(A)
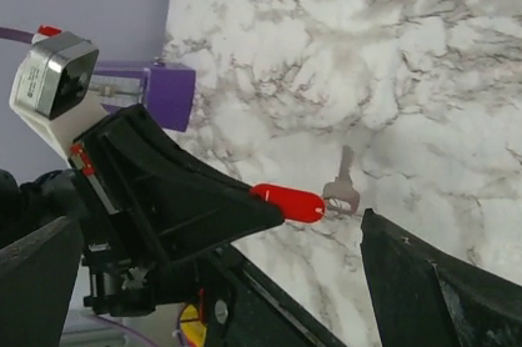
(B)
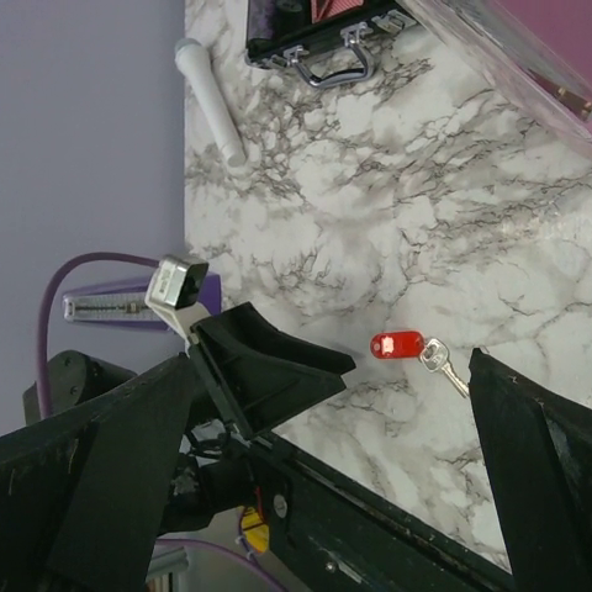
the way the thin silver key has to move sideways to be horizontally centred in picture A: left.
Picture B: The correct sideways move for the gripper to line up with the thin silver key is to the right.
